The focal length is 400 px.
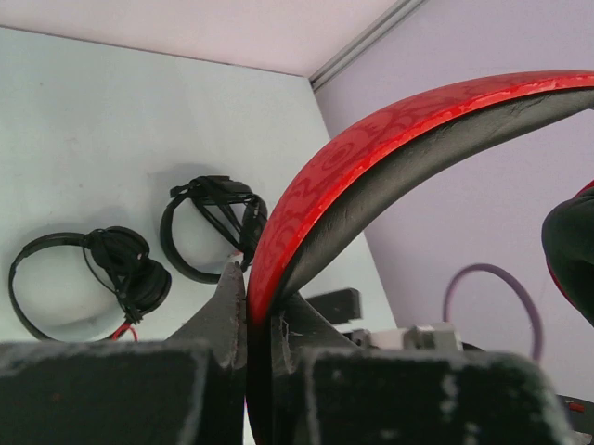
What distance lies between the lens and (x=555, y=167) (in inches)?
27.52

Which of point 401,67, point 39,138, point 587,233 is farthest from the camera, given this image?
point 401,67

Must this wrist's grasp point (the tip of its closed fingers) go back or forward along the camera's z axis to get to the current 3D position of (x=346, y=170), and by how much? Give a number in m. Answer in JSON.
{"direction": "back", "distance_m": 0.056}

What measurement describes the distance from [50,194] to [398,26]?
2.453ft

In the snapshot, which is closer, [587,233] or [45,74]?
[587,233]

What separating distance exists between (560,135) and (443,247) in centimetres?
28.3

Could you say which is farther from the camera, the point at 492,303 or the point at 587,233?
the point at 492,303

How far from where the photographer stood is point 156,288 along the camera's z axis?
1.635ft

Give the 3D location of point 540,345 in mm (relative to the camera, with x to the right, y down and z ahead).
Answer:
(434, 220, 742)

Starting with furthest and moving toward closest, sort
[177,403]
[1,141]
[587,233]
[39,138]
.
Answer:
[39,138], [1,141], [587,233], [177,403]

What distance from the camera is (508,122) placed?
0.311 feet

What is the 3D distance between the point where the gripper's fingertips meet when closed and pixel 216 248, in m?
0.517

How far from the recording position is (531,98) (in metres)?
0.094

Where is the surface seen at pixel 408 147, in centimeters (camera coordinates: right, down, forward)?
(2.5, -1.7, 9.3)

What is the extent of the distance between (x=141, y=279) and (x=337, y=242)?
0.451 metres

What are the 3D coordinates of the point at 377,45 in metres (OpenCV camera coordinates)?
(0.175, -0.391, 0.896)

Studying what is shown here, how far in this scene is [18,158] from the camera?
0.493 m

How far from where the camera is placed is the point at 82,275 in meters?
0.500

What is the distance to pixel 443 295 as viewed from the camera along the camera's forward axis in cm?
85.7

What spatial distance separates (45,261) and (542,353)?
0.820m

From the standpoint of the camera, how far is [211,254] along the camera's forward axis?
2.101ft

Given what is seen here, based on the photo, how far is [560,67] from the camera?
0.679 meters

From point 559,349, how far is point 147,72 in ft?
2.836

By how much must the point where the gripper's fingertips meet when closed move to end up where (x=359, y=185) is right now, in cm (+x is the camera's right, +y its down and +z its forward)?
(2.8, -2.6, -5.5)

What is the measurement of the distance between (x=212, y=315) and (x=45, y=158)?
0.544 meters

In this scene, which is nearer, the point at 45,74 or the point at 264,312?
the point at 264,312

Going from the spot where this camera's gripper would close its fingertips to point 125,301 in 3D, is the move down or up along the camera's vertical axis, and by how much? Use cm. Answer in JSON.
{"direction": "down", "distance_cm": 8.0}
